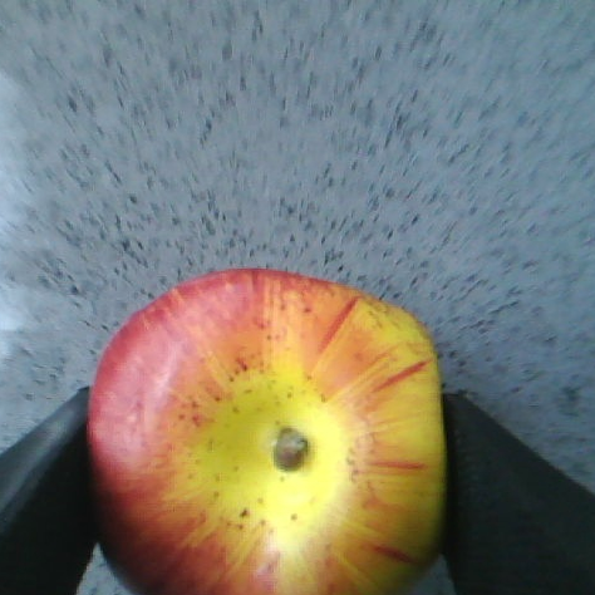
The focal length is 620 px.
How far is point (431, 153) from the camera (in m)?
0.203
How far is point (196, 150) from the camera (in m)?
0.200
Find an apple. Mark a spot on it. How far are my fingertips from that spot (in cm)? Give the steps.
Where the fingertips would meet: pixel (276, 436), depth ≈ 12.0 cm
Apple: pixel (268, 433), depth ≈ 9.6 cm
Ahead = object depth - fingertip depth = 9.6 - 12.0 = -2.4 cm
Right of the fingertips ≈ -0.1 cm
Down from the fingertips ≈ -0.7 cm
Distance = √(ahead² + right² + down²) = √((-2.4)² + (-0.1)² + (-0.7)²) = 2.5 cm
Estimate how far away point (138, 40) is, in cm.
20.4
